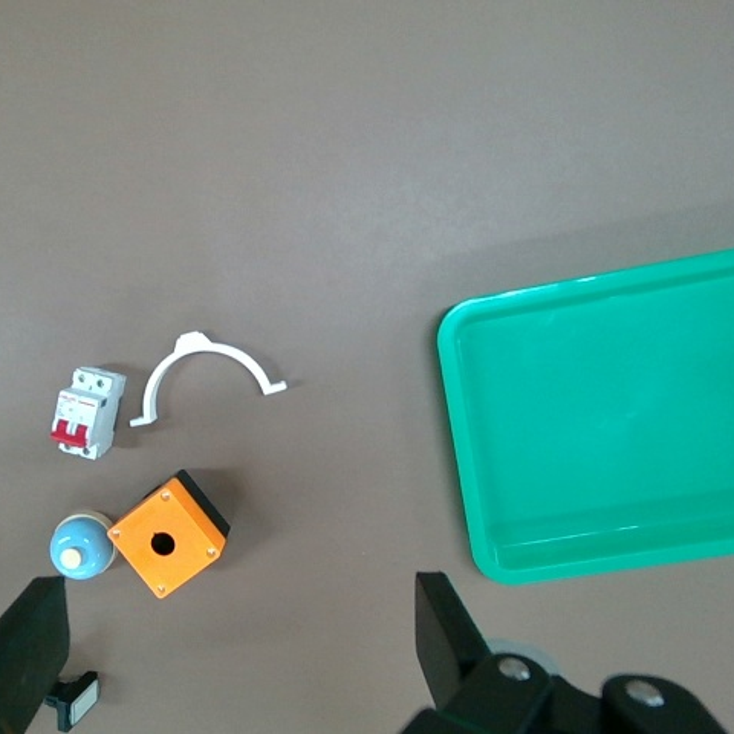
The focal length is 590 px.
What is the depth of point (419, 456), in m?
0.556
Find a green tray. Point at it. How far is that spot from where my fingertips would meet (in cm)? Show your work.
Where the fingertips would meet: pixel (241, 584), depth ≈ 16.4 cm
Green tray: pixel (607, 393), depth ≈ 53.2 cm
Ahead = object depth − fingertip depth = 53.2 − 16.4 = 36.8 cm
Right of the fingertips ≈ 30.7 cm
Down from the fingertips ≈ -3.8 cm
Distance = √(ahead² + right² + down²) = √(36.8² + 30.7² + (-3.8)²) = 48.1 cm
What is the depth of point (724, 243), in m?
0.511
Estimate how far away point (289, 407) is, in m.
0.561
